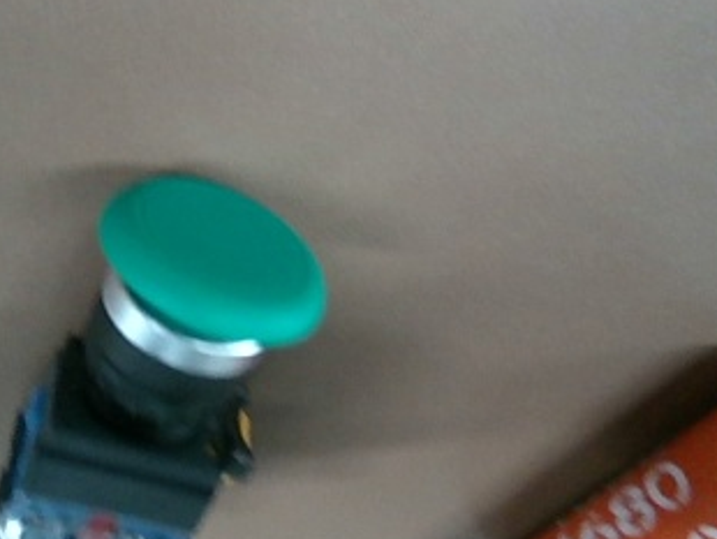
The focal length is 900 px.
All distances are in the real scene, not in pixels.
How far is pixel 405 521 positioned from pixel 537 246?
7.4cm

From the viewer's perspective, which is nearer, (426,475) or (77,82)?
(77,82)

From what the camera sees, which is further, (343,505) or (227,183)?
(343,505)

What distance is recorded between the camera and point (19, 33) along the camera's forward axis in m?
0.138

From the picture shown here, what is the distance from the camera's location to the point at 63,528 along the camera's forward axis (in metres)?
0.156

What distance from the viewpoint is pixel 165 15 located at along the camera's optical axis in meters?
0.141

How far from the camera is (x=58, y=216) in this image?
15.6cm

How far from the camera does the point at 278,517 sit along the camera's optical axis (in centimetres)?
20.1

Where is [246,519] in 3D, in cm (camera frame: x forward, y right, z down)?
(20.0, -2.5, 5.6)

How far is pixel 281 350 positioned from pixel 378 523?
0.178 ft

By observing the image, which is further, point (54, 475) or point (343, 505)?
point (343, 505)

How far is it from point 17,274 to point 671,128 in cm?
12.3

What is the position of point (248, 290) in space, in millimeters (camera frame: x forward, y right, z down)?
(139, -17, 3)

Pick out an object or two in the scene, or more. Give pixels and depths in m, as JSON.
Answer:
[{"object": "green-capped push-button switch", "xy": [151, 415], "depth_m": 0.148}]

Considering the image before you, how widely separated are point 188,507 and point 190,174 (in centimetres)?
5.9

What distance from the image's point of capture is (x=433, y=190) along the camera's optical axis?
166 mm

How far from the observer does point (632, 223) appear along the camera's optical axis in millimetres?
178

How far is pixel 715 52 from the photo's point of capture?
0.162 m
